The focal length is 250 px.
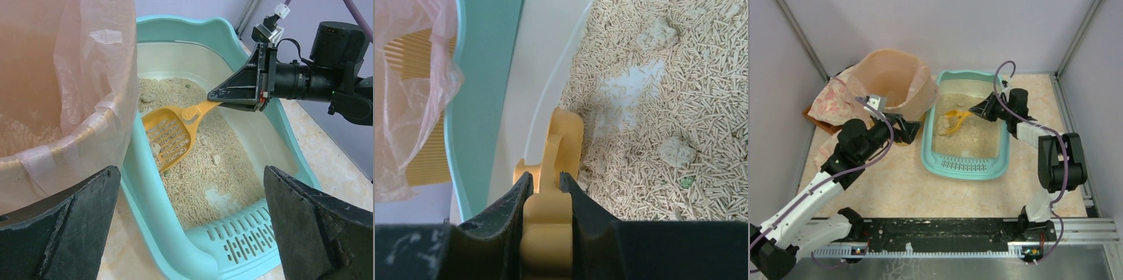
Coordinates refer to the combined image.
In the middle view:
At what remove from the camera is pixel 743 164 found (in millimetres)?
168

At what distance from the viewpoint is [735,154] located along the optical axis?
0.560 feet

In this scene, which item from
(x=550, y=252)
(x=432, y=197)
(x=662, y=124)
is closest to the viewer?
(x=550, y=252)

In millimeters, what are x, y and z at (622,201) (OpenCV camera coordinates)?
(58, 58, 241)

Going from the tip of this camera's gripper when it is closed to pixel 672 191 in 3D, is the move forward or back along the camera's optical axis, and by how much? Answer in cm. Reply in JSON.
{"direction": "forward", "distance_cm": 5.4}

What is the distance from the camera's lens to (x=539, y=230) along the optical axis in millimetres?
79

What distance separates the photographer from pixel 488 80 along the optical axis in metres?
0.262

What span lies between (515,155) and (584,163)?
0.300ft

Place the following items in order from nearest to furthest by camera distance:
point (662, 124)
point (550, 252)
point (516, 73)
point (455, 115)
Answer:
point (550, 252), point (662, 124), point (455, 115), point (516, 73)

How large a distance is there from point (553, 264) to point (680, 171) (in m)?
0.156

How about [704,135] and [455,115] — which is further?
[455,115]

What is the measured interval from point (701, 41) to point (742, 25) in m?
0.027

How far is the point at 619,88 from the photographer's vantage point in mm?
262

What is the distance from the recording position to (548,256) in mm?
75

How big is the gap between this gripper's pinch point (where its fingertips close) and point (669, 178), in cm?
11.1

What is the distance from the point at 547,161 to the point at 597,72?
0.157 meters

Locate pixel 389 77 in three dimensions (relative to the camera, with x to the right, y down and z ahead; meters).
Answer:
(-0.146, -0.053, 0.208)

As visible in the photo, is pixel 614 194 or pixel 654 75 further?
pixel 614 194

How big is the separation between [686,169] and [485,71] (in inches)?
8.11

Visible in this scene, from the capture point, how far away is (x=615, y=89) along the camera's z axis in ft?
0.873

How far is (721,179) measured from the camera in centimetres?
17.7

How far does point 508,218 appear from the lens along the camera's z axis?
0.262ft

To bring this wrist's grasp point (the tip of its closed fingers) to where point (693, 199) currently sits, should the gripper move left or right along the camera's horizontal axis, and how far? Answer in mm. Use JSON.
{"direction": "right", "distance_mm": 107}

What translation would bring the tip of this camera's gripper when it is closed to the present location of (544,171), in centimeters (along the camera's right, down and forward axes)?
(-0.3, -0.1, 1.4)

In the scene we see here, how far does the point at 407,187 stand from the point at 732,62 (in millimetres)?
340

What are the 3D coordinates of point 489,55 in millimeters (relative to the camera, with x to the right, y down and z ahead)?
(-73, -85, 253)

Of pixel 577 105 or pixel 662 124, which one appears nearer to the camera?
pixel 662 124
